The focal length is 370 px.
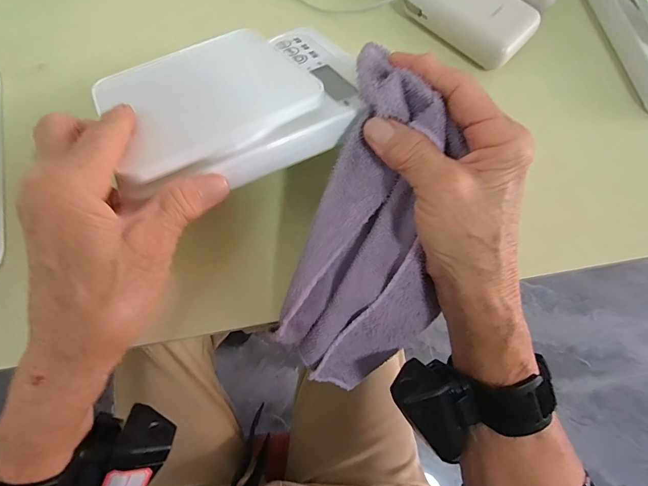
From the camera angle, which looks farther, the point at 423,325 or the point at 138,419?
the point at 423,325

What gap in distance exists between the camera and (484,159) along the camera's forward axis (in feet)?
0.661

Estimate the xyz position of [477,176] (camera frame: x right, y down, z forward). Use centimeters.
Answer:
(7.9, -3.4, 19.9)

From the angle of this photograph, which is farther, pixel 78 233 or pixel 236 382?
pixel 236 382

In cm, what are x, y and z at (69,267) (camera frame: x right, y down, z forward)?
(-10.6, 1.0, 15.0)

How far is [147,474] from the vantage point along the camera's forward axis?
20.5cm

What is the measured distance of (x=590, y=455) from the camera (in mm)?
905

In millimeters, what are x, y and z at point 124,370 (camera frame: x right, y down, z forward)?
(-274, 175, 494)

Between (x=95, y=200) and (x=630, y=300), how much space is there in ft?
4.273

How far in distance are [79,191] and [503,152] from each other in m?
0.203

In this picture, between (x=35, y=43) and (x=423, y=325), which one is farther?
(x=35, y=43)

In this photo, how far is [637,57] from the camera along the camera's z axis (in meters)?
0.327

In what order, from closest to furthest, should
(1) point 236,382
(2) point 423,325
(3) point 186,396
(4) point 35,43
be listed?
(2) point 423,325, (4) point 35,43, (3) point 186,396, (1) point 236,382

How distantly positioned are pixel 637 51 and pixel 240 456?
22.14 inches

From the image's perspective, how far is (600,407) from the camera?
0.963 metres

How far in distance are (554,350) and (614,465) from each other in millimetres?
282

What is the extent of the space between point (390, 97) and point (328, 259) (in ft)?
0.323

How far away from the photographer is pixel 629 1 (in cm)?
33.1

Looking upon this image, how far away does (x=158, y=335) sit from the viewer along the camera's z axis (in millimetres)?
234

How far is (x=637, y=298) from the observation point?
105.6 cm

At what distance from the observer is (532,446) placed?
0.787 ft

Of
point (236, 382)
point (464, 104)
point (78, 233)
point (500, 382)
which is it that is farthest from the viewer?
point (236, 382)

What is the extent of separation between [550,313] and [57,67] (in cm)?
113.5
